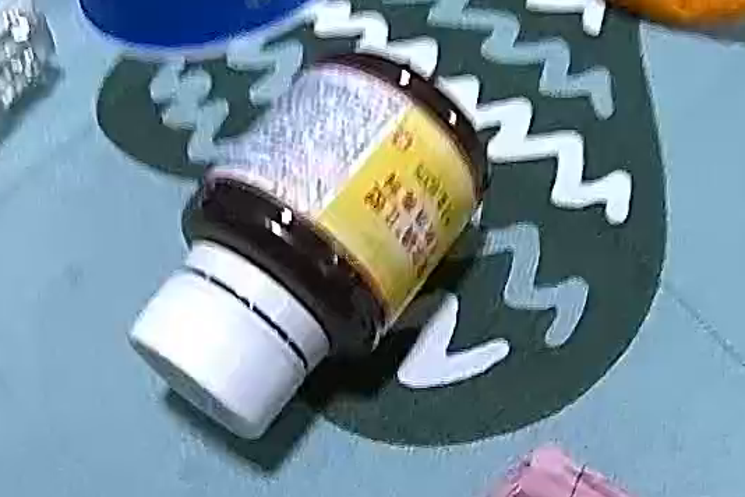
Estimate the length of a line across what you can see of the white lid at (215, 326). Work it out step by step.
True size ≈ 2.9 cm
Endpoints: (162, 284), (295, 390)
Size in the image = √((295 − 162)² + (390 − 284)²) = 170 px
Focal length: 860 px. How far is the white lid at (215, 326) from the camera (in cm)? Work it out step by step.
Depth = focal length × true size / size in the image = 860 × 2.9 / 170 = 14.7 cm
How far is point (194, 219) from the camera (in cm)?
14.7
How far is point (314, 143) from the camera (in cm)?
14.3
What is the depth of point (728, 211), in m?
0.190
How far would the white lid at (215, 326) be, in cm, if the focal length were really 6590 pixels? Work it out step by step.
Depth = focal length × true size / size in the image = 6590 × 2.9 / 170 = 112.4 cm
